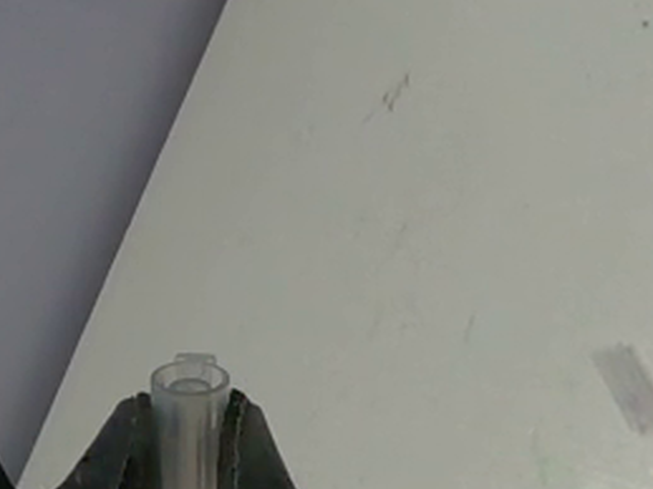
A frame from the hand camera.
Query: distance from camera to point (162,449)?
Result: Around 5.0 inches.
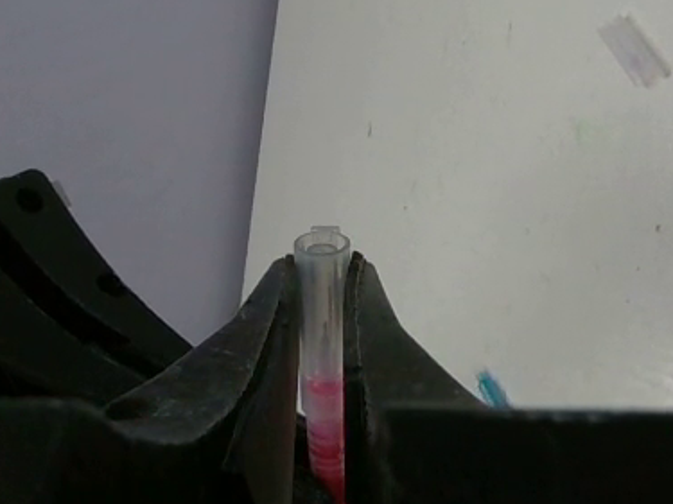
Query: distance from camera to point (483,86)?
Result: Around 17.7 inches.
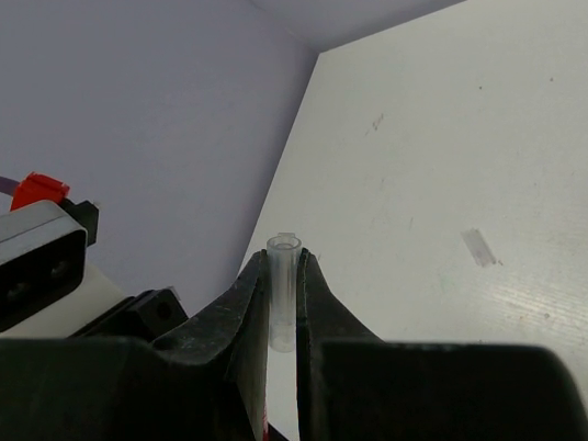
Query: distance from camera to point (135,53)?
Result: Around 27.6 inches.
